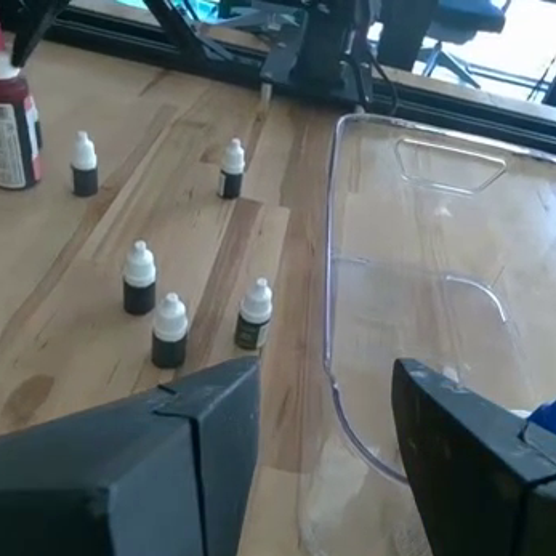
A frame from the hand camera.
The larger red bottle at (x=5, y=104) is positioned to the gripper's left.
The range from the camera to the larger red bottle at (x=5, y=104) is three hundred thirty-eight millimetres.
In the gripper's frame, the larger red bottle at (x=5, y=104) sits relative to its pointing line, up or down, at fifty millimetres up.
